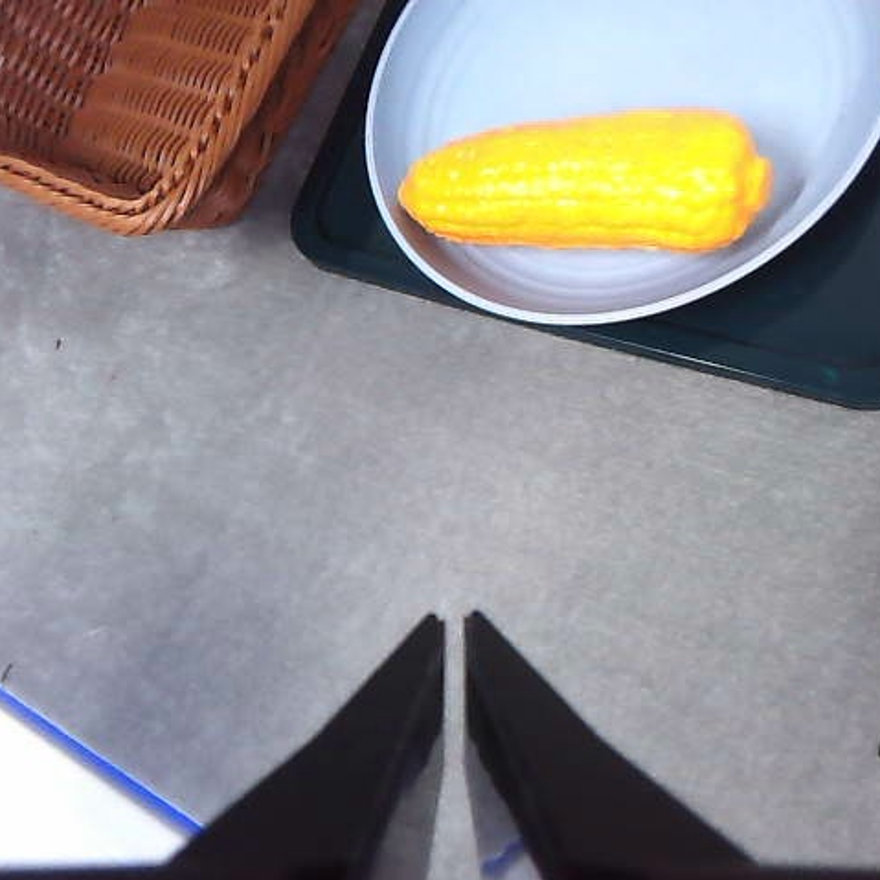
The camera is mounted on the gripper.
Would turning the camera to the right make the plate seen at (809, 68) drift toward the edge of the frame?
No.

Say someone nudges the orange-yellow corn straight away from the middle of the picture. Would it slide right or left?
Right.

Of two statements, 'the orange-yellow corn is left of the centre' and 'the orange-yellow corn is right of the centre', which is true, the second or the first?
The second.

